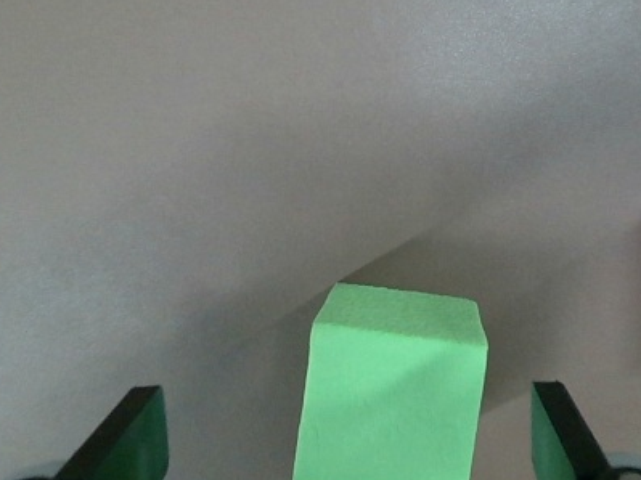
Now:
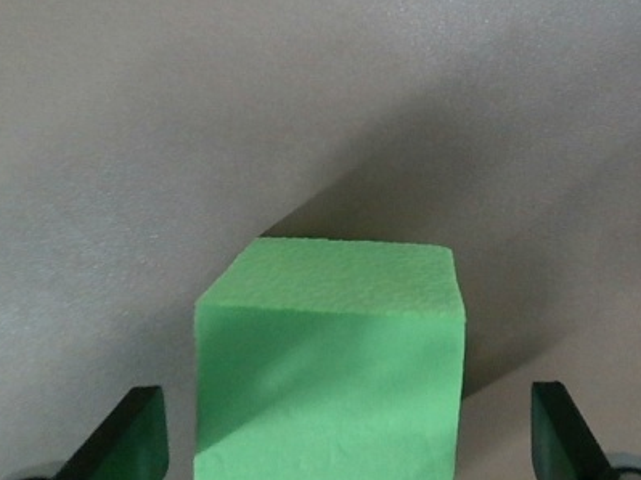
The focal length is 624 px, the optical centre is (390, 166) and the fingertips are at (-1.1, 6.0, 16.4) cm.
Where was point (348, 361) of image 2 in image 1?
[408, 371]
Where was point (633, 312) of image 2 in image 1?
[609, 358]
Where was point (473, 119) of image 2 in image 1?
[497, 210]
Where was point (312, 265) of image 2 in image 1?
[381, 305]
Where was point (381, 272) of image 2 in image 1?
[429, 313]
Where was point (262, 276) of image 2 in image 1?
[350, 310]
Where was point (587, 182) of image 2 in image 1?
[577, 261]
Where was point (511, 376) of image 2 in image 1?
[515, 399]
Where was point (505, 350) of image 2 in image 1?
[512, 380]
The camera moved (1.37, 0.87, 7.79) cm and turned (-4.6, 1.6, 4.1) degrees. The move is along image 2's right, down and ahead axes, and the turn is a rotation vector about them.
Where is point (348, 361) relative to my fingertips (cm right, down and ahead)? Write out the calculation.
Same point in image 1: (408, 371)
Lens distortion: small
Corrected for the turn = (408, 371) rotated by (4.6, -1.6, -4.1) degrees = (403, 316)
Disparity in x = 403 − 348 = 55 px
Pixels from centre = 403 − 390 = 13 px
Depth = (focal length × move right − pixels from centre × move ahead) ÷ disparity = (624 × 1.37 − 13 × 7.79) ÷ 55 = (854.88 − 101.27) ÷ 55 = 753.61 ÷ 55 = 13.7 cm
Right of the camera = (x − centre x) × depth ÷ focal length = (348 − 390) × 13.7 ÷ 624 = -0.9 cm
Down from the camera = (y − centre y) × depth ÷ focal length = (361 − 166) × 13.7 ÷ 624 = 4.3 cm
From the fingertips = (right, down, depth) − fingertips = (-0.9, 4.3, 13.7) − (-1.1, 6.0, 16.4) = (0.2, -1.7, -2.7) cm
If I closed now, would that point be between the fingertips? no
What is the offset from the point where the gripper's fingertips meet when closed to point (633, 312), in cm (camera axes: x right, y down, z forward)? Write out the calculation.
Same point in image 1: (609, 358)
Lens distortion: small
Corrected for the turn = (609, 358) rotated by (4.6, -1.6, -4.1) degrees = (596, 288)
Disparity in x = 596 − 633 = -37 px
Pixels from centre = 596 − 390 = 206 px
Depth = (focal length × move right − pixels from centre × move ahead) ÷ disparity = (624 × 1.37 − 206 × 7.79) ÷ (-37) = (854.88 − 1604.74) ÷ (-37) = -749.86 ÷ (-37) = 20.3 cm
Right of the camera = (x − centre x) × depth ÷ focal length = (633 − 390) × 20.3 ÷ 624 = 7.9 cm
Down from the camera = (y − centre y) × depth ÷ focal length = (312 − 166) × 20.3 ÷ 624 = 4.7 cm
From the fingertips = (right, down, depth) − fingertips = (7.9, 4.7, 20.3) − (-1.1, 6.0, 16.4) = (9.0, -1.3, 3.9) cm
If I closed now, would that point be between the fingertips? no
